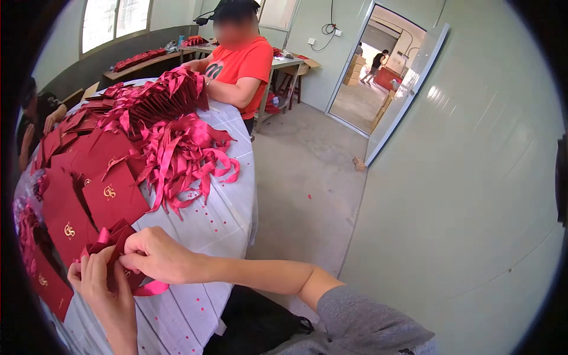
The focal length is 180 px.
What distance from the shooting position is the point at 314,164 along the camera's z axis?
1.880m

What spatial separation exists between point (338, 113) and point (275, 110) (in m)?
1.382

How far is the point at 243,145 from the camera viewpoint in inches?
19.78

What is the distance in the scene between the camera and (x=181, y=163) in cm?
34.7

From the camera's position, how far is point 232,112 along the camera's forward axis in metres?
0.590

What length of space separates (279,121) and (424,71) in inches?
72.83

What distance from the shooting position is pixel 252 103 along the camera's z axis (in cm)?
84.5

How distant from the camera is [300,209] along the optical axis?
143.7cm

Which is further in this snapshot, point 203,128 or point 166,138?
point 203,128

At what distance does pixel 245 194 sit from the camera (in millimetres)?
398

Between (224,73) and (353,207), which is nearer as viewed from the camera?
(224,73)

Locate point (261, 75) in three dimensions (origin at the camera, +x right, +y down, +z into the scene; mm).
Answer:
(-121, -416, 630)

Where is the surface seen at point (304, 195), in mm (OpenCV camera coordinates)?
(105, 133, 1537)

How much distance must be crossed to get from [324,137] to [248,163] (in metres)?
1.973

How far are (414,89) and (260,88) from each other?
4.910 ft

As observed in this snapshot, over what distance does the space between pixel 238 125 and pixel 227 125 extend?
35mm

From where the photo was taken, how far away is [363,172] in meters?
1.986

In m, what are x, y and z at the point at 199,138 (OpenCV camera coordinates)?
(-0.227, -0.101, 0.399)

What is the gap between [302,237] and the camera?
1.251 metres

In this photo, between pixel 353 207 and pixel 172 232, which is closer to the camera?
pixel 172 232

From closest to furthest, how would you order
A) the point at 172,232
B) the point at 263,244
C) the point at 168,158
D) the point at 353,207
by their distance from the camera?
the point at 172,232 → the point at 168,158 → the point at 263,244 → the point at 353,207

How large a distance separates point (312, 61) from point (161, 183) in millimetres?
2383

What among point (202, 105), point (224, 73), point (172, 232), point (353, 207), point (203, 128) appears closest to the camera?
point (172, 232)
